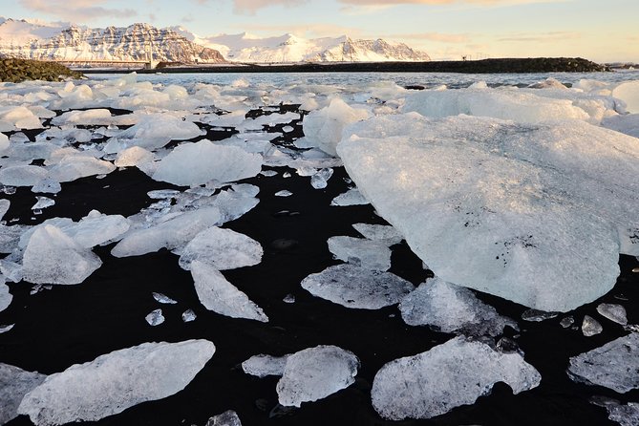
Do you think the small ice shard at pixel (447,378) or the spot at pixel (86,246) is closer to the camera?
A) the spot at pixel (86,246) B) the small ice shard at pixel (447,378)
B

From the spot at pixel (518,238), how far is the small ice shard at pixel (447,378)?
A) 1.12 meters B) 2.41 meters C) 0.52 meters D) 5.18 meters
C

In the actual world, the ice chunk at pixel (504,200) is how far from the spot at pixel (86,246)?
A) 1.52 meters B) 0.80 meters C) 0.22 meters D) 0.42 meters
A

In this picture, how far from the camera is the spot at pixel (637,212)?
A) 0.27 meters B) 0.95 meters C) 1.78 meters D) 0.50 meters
C

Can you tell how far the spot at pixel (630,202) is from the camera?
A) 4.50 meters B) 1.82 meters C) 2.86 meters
B

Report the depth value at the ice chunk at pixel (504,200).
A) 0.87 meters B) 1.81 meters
B

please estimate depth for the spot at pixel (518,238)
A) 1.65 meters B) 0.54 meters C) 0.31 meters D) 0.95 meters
A

